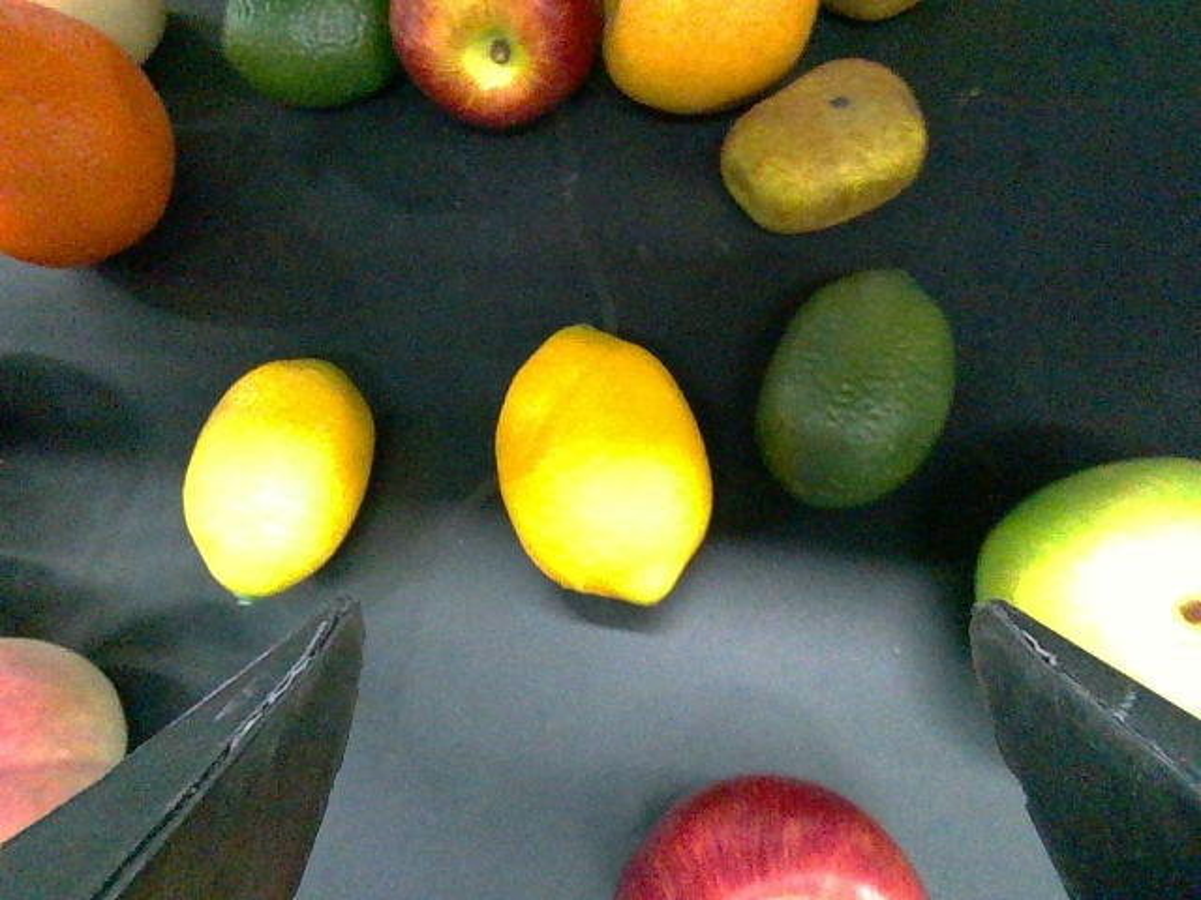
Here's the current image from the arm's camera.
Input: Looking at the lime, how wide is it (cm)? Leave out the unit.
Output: 5.5
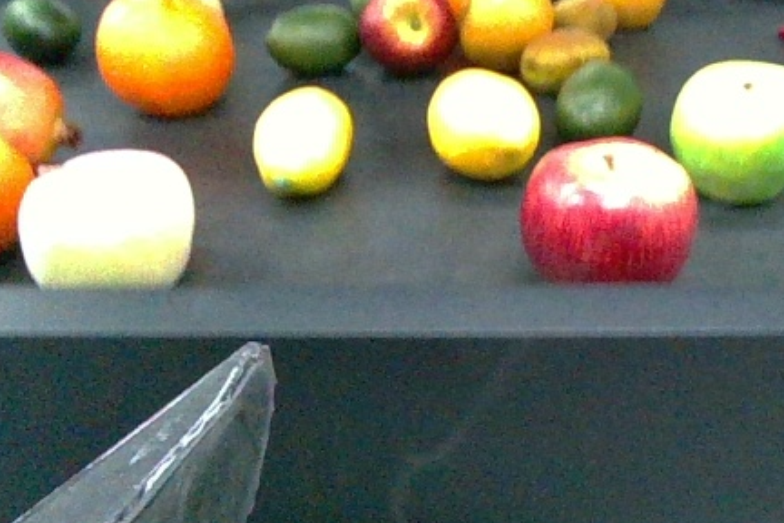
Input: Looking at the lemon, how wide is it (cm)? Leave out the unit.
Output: 6.1
